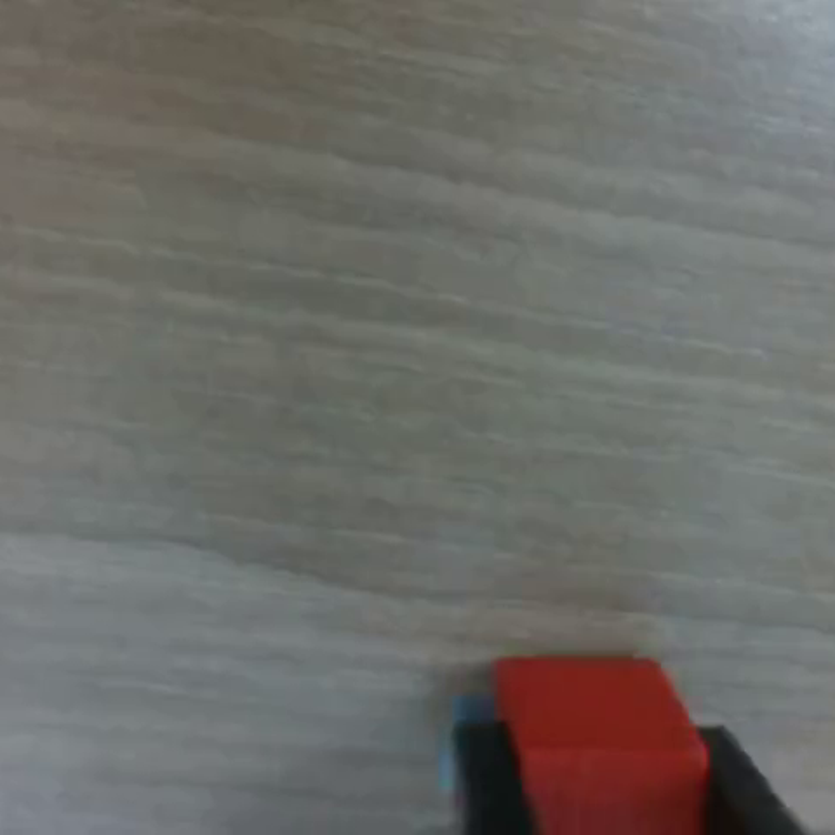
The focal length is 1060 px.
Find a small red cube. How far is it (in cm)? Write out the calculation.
Pixel: (613, 755)
Edges: (515, 746), (703, 746)
Apparent size = 703 - 515 = 188 px
Real size ~ 2.5 cm
Distance = focal length * real size / apparent size = 1060 * 2.5 / 188 = 14.1 cm
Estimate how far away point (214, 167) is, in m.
0.142
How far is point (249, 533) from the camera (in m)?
0.158
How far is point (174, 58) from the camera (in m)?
0.137
